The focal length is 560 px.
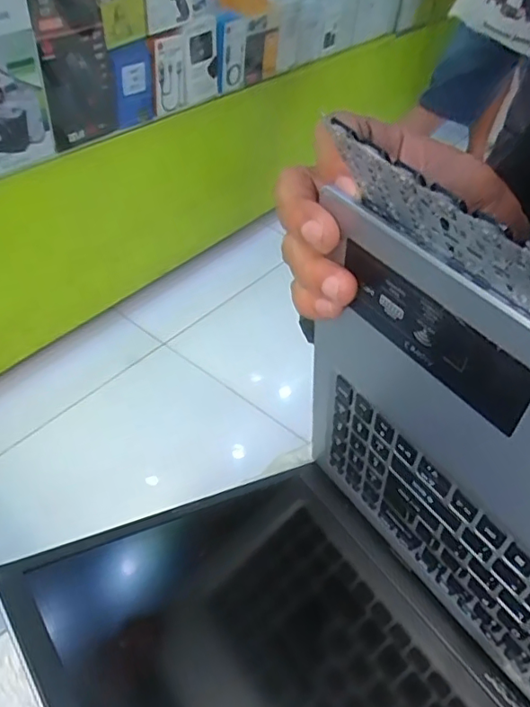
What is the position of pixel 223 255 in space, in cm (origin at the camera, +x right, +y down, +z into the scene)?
(-11.6, -27.2, 156.5)

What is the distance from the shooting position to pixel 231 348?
152.0 cm

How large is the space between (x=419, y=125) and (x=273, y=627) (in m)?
1.287

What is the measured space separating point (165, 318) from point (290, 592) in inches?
42.49

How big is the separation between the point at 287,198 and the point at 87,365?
1.096 m

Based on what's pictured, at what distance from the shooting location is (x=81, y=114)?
3.488 ft

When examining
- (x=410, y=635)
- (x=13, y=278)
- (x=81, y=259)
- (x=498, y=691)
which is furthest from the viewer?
(x=81, y=259)

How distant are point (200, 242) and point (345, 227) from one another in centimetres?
133.2

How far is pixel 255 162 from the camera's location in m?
1.538

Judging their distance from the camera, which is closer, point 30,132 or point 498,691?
point 498,691

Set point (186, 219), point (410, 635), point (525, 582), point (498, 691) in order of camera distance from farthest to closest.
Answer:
point (186, 219) > point (410, 635) > point (498, 691) > point (525, 582)

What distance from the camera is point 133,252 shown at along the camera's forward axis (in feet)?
4.415

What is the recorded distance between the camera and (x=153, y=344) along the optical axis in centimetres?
134.7

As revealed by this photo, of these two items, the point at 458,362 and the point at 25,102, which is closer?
the point at 458,362

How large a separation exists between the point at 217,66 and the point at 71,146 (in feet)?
1.418

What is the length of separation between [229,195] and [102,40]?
541 millimetres

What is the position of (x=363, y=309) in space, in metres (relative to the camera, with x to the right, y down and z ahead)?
(0.044, -0.020, 0.252)

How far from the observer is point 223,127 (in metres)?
1.372

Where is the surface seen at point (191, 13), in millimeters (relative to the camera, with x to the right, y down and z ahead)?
(-153, -707, 1170)

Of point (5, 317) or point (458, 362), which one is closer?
point (458, 362)

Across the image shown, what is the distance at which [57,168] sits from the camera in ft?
3.421

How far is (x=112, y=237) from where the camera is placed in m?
1.267

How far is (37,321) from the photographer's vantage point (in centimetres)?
121.5
